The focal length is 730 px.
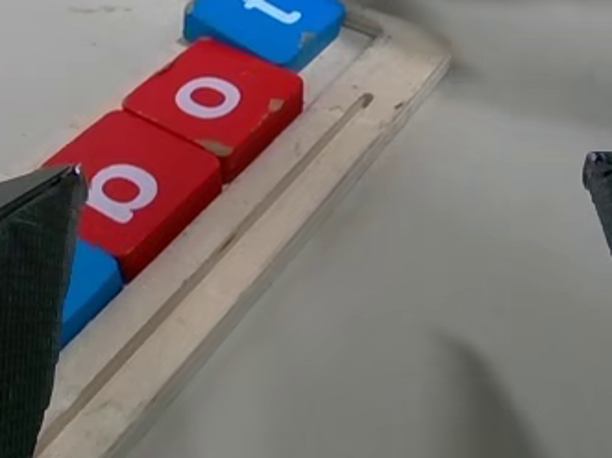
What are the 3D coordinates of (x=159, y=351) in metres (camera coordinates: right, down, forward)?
(-0.027, 0.022, 0.134)

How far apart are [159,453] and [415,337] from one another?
0.165ft

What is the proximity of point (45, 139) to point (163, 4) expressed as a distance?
0.06 metres

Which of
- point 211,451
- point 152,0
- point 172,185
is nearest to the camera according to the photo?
point 211,451

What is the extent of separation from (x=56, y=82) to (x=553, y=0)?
0.480ft

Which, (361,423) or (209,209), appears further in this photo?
(209,209)

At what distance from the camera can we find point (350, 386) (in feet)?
0.43

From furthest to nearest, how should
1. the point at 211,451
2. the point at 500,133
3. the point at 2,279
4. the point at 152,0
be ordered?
the point at 152,0, the point at 500,133, the point at 211,451, the point at 2,279

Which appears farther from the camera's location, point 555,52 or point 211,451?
point 555,52

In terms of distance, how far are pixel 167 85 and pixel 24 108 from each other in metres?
0.04

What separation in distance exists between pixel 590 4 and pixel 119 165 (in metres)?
0.15

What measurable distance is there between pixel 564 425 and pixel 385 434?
0.03m

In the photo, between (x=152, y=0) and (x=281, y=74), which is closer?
(x=281, y=74)

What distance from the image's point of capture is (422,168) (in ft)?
0.56

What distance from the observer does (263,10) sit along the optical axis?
0.604 feet

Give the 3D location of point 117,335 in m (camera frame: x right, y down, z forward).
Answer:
(-0.035, 0.019, 0.134)

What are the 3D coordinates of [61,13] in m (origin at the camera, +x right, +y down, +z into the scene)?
(-0.073, -0.064, 0.207)

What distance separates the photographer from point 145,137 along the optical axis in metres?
0.16

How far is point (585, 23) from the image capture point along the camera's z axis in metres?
0.21

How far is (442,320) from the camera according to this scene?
5.59 inches

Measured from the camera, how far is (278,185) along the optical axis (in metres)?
0.16

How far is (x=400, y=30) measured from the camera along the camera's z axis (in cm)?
19.8

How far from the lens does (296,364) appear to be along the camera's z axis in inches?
5.31
